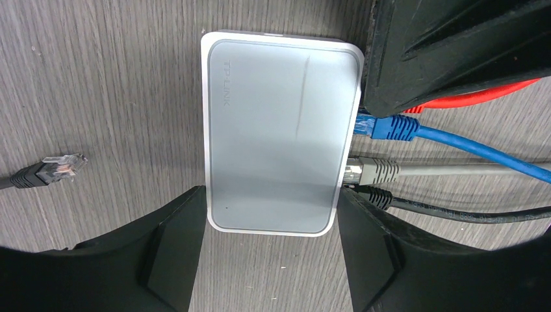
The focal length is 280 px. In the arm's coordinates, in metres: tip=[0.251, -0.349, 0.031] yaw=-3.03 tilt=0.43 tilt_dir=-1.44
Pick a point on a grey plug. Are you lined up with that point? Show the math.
Grey plug: pixel (371, 170)
Spot straight below the gripper: (269, 191)
Offset right in the picture: about 0.054 m
Offset up in the picture: about 0.010 m
Picture right, in the arm's axes = (cos(yaw), sin(yaw)) = (cos(-3.03), sin(-3.03)) = (-0.994, -0.111)
Picture up, in the arm's axes = (-sin(yaw), cos(yaw)) = (0.111, -0.994)
Move = offset right * picture right + offset up * picture up = 0.054 * (-0.994, -0.111) + 0.010 * (0.111, -0.994) = (-0.053, -0.016) m
Goal = tip + move = (0.251, -0.349) + (-0.053, -0.016) = (0.198, -0.365) m
Length of the move = sqrt((-0.053)^2 + (-0.016)^2) = 0.055 m
Lined up (within 0.02 m)? 0.055 >= 0.02, so no
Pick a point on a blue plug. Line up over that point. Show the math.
Blue plug: pixel (386, 128)
Spot straight below the gripper: (269, 191)
Offset right in the picture: about 0.057 m
Offset up in the picture: about 0.035 m
Picture right, in the arm's axes = (cos(yaw), sin(yaw)) = (cos(-3.03), sin(-3.03)) = (-0.994, -0.111)
Picture up, in the arm's axes = (-sin(yaw), cos(yaw)) = (0.111, -0.994)
Move = offset right * picture right + offset up * picture up = 0.057 * (-0.994, -0.111) + 0.035 * (0.111, -0.994) = (-0.053, -0.041) m
Goal = tip + move = (0.251, -0.349) + (-0.053, -0.041) = (0.198, -0.390) m
Length of the move = sqrt((-0.053)^2 + (-0.041)^2) = 0.067 m
Lined up to begin with (within 0.02 m)? 0.067 >= 0.02, so no
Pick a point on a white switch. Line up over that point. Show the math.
White switch: pixel (279, 136)
Spot straight below the gripper: (269, 191)
Offset right in the picture: about 0.005 m
Offset up in the picture: about 0.033 m
Picture right, in the arm's axes = (cos(yaw), sin(yaw)) = (cos(-3.03), sin(-3.03)) = (-0.994, -0.111)
Picture up, in the arm's axes = (-sin(yaw), cos(yaw)) = (0.111, -0.994)
Move = offset right * picture right + offset up * picture up = 0.005 * (-0.994, -0.111) + 0.033 * (0.111, -0.994) = (-0.001, -0.033) m
Goal = tip + move = (0.251, -0.349) + (-0.001, -0.033) = (0.250, -0.382) m
Length of the move = sqrt((-0.001)^2 + (-0.033)^2) = 0.033 m
Lined up to begin with (within 0.02 m)? 0.033 >= 0.02, so no
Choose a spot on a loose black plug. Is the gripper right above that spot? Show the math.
Loose black plug: pixel (49, 170)
Spot straight below the gripper: (269, 191)
Offset right in the picture: about -0.115 m
Offset up in the picture: about 0.011 m
Picture right, in the arm's axes = (cos(yaw), sin(yaw)) = (cos(-3.03), sin(-3.03)) = (-0.994, -0.111)
Picture up, in the arm's axes = (-sin(yaw), cos(yaw)) = (0.111, -0.994)
Move = offset right * picture right + offset up * picture up = -0.115 * (-0.994, -0.111) + 0.011 * (0.111, -0.994) = (0.116, 0.002) m
Goal = tip + move = (0.251, -0.349) + (0.116, 0.002) = (0.367, -0.347) m
Length of the move = sqrt(0.116^2 + 0.002^2) = 0.116 m
Lined up (within 0.02 m)? 0.116 >= 0.02, so no
